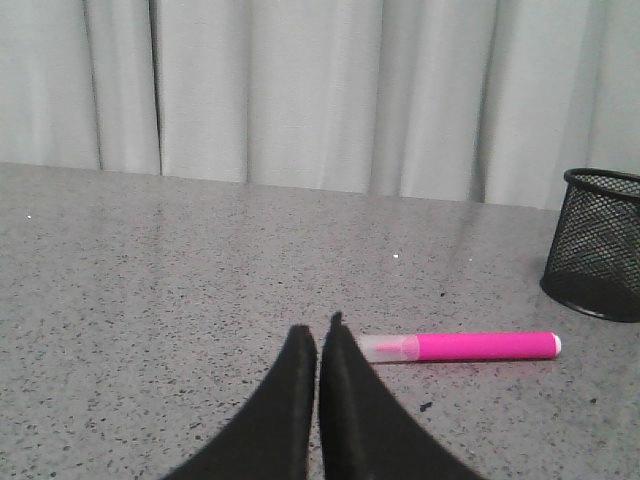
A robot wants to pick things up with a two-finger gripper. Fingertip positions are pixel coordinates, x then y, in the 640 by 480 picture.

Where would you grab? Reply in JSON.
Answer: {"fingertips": [[449, 331], [484, 378]]}

